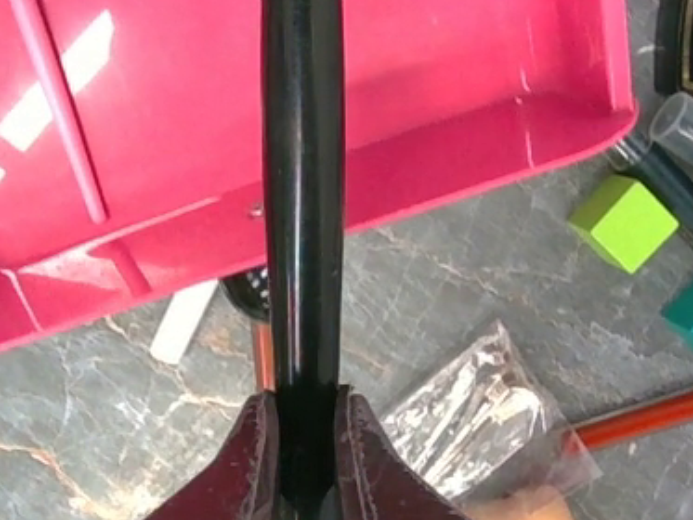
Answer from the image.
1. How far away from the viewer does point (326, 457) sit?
4.2 inches.
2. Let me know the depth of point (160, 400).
12.5 inches.
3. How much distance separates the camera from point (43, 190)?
7.7 inches.
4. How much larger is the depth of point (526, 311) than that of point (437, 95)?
4.7 inches.
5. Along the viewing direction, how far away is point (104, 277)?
7.2 inches.
